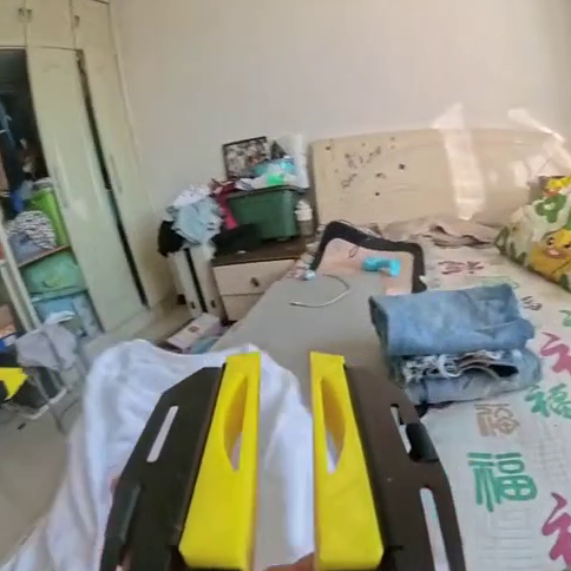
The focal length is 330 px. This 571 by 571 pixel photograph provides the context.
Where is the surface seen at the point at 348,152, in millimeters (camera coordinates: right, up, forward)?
(424, 930, 2236)

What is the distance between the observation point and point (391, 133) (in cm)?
211.6

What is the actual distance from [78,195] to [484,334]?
279.9 centimetres

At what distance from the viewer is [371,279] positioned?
4.580 ft

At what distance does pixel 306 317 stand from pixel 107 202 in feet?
7.54

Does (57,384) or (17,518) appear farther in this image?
(57,384)

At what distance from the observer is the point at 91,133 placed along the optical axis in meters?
2.42

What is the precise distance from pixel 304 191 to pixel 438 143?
3.169 ft

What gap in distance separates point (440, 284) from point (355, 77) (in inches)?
66.77

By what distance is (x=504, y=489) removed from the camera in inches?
14.59

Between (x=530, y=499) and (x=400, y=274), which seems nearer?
(x=530, y=499)

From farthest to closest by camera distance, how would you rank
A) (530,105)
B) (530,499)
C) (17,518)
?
(530,105) > (17,518) > (530,499)

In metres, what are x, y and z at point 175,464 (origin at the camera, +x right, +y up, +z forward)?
(-0.027, -0.041, 0.069)

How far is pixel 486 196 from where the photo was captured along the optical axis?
195.4 cm

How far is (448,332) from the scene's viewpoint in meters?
0.58

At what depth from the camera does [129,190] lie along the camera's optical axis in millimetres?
2747

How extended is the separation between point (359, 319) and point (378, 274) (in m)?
0.48

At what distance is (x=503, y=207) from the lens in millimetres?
1925

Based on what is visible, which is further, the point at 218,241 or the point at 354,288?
the point at 218,241

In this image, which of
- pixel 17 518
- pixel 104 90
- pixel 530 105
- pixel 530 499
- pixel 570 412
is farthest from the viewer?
pixel 104 90

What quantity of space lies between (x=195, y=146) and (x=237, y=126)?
0.42 metres

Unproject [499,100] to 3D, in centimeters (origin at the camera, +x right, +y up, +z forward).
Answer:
(137.6, 130.7, 181.1)

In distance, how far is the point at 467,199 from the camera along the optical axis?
6.548ft
